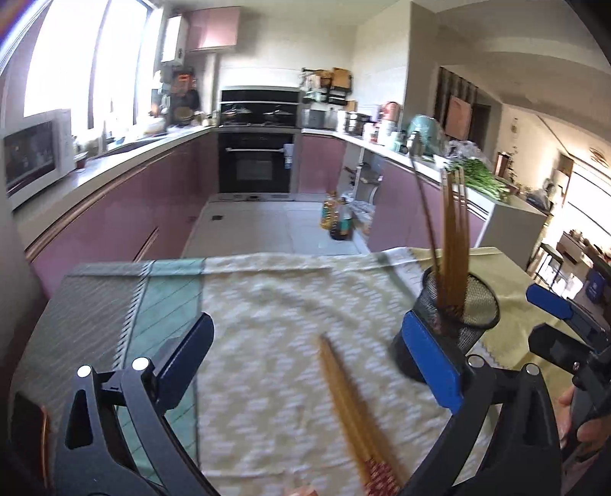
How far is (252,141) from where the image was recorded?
214.5 centimetres

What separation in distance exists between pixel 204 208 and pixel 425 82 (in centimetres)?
236.3

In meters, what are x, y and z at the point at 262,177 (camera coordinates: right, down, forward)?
(-0.470, -0.734, 2.378)

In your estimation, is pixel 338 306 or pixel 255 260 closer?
pixel 338 306

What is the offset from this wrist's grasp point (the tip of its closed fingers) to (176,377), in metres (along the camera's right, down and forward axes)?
(-0.049, 0.014, -0.063)

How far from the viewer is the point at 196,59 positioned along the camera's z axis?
186.0 cm

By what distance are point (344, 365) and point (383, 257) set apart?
0.225 metres

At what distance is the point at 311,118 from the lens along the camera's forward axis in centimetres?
223.6

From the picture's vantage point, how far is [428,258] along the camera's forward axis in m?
0.398

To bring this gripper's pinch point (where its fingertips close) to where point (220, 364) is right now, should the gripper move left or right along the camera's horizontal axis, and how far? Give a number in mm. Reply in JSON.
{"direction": "left", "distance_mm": 86}

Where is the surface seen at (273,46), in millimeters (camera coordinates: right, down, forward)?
(-407, -2379, 2007)

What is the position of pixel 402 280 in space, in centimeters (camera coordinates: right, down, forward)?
(15.1, 5.4, 34.9)

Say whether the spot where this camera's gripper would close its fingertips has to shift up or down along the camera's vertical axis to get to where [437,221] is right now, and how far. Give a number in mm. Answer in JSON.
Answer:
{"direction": "up", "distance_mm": 147}

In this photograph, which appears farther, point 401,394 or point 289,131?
point 289,131

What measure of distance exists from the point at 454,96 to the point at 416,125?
2.318 meters

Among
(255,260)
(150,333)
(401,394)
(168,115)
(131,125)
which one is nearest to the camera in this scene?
(401,394)

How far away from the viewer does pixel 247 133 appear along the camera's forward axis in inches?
82.44

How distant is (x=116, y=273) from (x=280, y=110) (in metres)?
2.485

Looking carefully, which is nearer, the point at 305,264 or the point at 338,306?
the point at 338,306

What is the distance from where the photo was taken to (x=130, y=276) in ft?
0.903

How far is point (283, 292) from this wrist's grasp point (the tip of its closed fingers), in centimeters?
17.2

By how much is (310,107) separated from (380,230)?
1918 millimetres

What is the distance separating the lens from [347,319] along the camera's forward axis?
0.273 meters

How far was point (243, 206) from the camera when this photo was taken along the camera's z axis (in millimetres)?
2366

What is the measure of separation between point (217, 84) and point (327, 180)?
1.795 meters

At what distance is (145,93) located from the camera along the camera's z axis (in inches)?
56.63

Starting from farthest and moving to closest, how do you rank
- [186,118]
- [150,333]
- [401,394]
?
[186,118]
[150,333]
[401,394]
